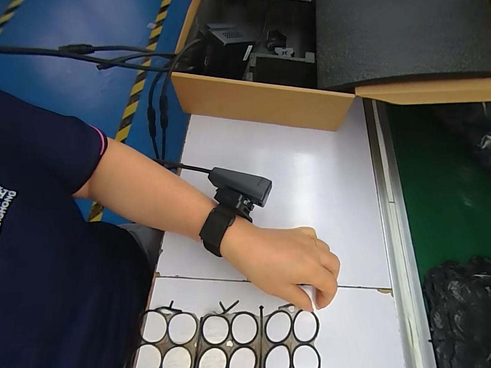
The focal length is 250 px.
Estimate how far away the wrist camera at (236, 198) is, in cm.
28.5
